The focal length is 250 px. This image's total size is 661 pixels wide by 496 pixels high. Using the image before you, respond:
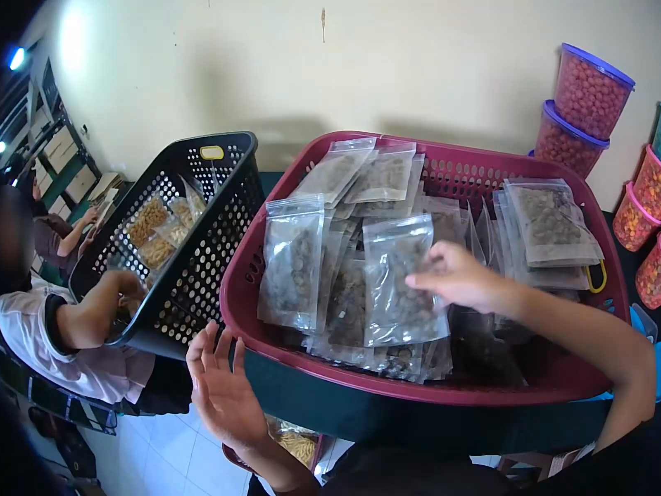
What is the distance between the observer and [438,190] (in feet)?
1.599

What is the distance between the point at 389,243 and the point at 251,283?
197 mm

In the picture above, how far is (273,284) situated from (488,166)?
1.428 ft

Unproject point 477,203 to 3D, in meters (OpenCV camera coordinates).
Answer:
(0.305, -0.092, 0.461)

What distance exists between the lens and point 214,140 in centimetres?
60.6

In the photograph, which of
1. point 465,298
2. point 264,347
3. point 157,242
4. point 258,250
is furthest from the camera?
point 157,242

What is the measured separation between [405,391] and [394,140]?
1.383ft

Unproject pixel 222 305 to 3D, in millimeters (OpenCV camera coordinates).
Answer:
(-134, 70, 287)

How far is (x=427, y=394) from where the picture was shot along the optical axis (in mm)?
204

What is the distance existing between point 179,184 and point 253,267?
1.909ft

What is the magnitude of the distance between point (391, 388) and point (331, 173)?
312 mm

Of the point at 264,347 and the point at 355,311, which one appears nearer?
the point at 264,347

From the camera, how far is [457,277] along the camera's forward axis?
0.224 m

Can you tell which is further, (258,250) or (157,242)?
(157,242)

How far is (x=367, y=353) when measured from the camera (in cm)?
29.8

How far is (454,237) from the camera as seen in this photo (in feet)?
1.349

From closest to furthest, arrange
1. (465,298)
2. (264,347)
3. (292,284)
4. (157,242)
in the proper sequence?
(465,298), (264,347), (292,284), (157,242)

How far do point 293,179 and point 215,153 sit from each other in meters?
0.359

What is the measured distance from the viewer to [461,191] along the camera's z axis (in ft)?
1.527

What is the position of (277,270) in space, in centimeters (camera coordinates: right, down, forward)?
(-6.9, 2.9, 32.5)

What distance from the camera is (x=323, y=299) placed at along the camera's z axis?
331 mm

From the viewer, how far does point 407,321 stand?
26.6cm

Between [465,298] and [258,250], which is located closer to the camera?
[465,298]
